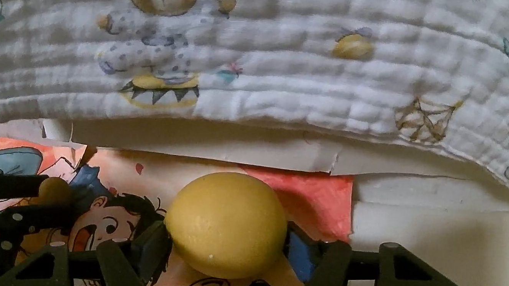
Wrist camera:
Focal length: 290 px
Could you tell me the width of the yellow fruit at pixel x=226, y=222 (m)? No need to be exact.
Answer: about 0.06 m
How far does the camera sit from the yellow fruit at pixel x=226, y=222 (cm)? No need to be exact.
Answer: about 12 cm
